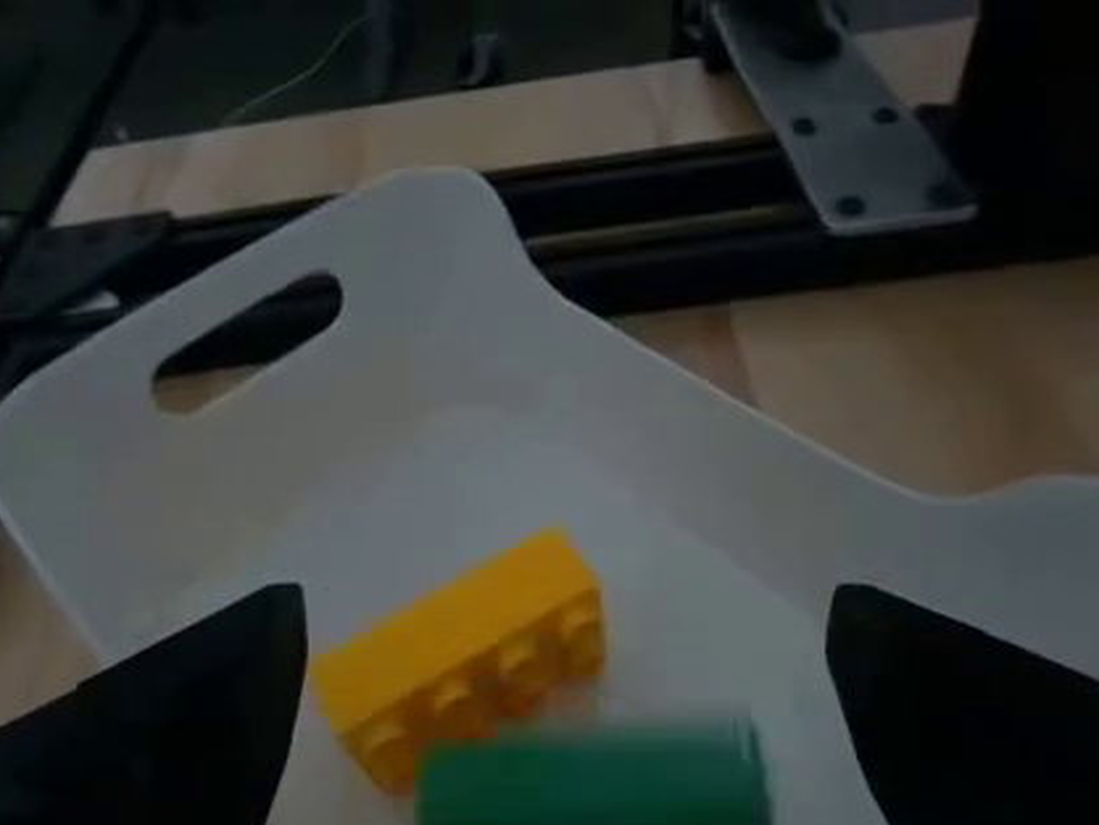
the long yellow block at 457,657 major axis length (inches): 2.4
Euclidean distance the long yellow block at 457,657 to the long green block at 594,823 (inches): 1.8
the long green block at 594,823 z-depth (inches): 5.6
the long yellow block at 457,657 distance from viewpoint (inches): 6.9
